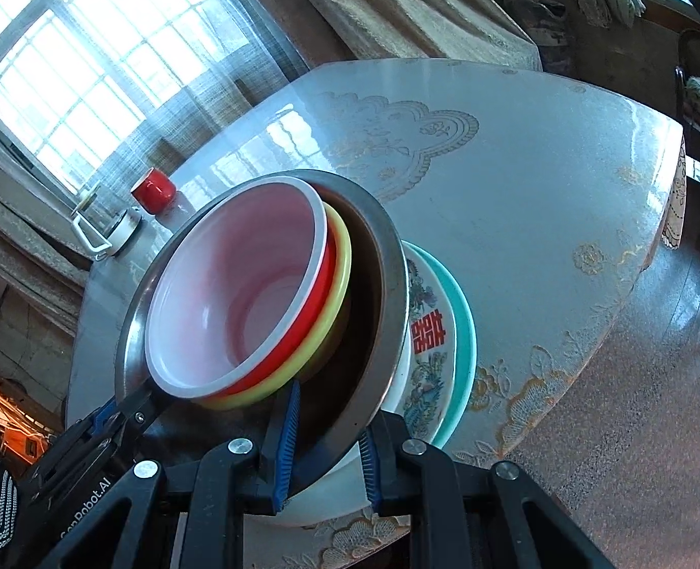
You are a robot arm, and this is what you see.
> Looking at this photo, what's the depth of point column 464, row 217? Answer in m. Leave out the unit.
0.239
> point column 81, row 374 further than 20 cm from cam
Yes
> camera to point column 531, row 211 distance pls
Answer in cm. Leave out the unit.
21.4
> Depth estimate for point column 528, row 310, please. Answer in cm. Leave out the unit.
17.6
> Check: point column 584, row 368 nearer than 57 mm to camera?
No
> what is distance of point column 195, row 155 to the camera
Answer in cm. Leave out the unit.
77.2
